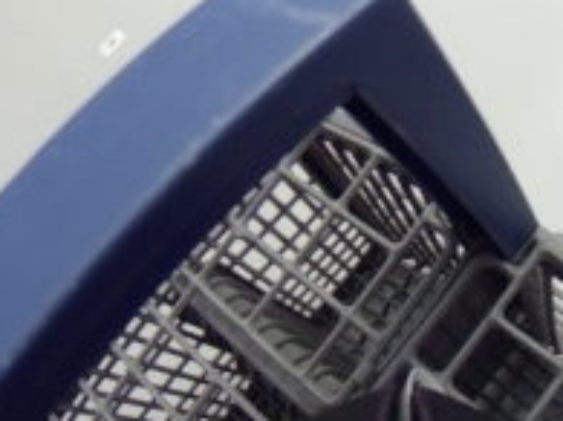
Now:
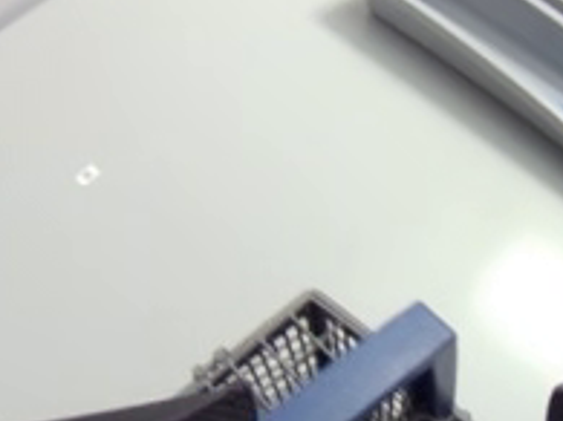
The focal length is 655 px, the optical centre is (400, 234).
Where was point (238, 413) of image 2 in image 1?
on the gripper
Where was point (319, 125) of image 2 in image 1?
out of view
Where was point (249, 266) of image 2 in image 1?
hidden
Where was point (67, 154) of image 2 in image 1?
[94, 24]
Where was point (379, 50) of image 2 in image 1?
out of view
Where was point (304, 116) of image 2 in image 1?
out of view
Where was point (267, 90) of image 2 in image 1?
out of view
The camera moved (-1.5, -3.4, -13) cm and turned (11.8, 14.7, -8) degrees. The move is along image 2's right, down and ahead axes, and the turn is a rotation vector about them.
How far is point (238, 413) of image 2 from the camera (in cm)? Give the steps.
In image 1: it moves with the camera, so can't triangulate
Depth by eye ≈ 10.0 cm
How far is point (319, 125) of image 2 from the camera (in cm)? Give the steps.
In image 1: out of view, so can't triangulate
Depth by eye ≈ 50.4 cm
